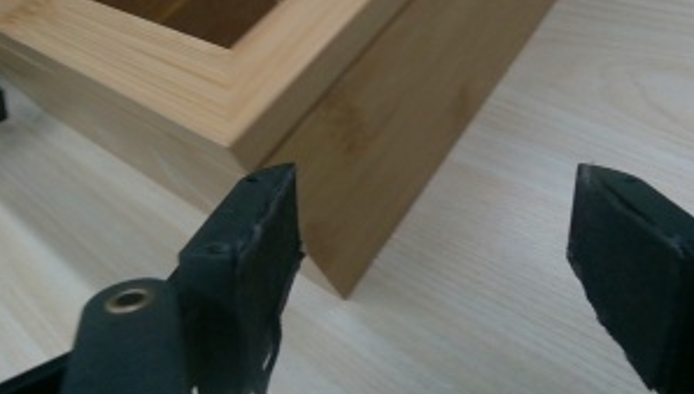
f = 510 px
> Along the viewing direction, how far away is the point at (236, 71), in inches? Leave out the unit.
4.9
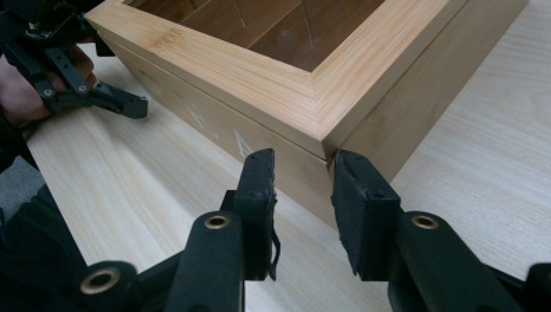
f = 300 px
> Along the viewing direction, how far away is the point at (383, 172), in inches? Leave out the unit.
6.1
